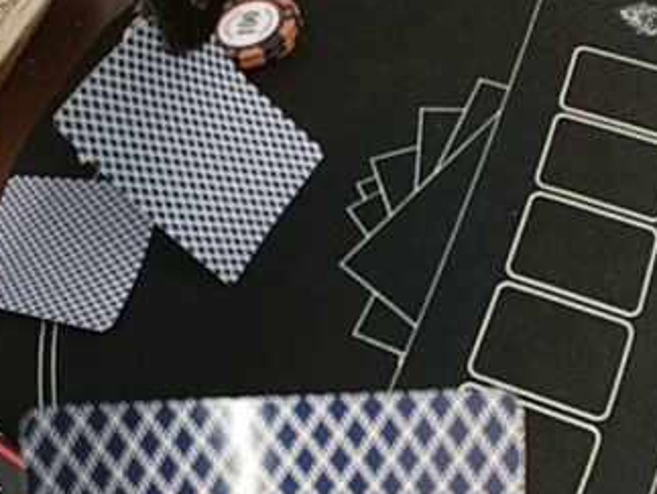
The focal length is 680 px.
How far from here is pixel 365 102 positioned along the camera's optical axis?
26.0cm

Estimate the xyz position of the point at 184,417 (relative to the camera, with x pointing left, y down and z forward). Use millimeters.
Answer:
(14, 16, 64)

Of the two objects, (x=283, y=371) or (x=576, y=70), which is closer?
(x=283, y=371)

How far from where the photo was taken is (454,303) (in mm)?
216

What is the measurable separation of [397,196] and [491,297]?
0.163 feet

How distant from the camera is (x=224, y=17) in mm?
281

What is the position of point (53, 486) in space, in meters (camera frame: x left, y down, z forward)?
(0.027, 0.023, 0.061)

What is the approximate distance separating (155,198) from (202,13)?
61mm

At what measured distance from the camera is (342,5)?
0.945ft

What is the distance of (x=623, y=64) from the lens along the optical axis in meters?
0.244

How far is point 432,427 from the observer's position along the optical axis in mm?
68

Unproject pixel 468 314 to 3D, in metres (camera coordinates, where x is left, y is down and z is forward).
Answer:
(-0.044, 0.021, 0.213)

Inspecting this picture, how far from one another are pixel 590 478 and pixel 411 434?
0.141 metres

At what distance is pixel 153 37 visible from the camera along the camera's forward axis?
20.6 cm

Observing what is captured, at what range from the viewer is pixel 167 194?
219 mm

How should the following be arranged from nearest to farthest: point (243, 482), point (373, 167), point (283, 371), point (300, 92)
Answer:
point (243, 482) < point (283, 371) < point (373, 167) < point (300, 92)

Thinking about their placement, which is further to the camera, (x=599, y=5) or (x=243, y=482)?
(x=599, y=5)

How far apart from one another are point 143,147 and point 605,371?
0.159 metres

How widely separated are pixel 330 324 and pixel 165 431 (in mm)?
159

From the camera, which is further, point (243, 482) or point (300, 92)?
point (300, 92)

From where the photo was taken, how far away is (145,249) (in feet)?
0.823

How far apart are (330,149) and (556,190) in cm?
8.3

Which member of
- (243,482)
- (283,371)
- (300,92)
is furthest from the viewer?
(300,92)
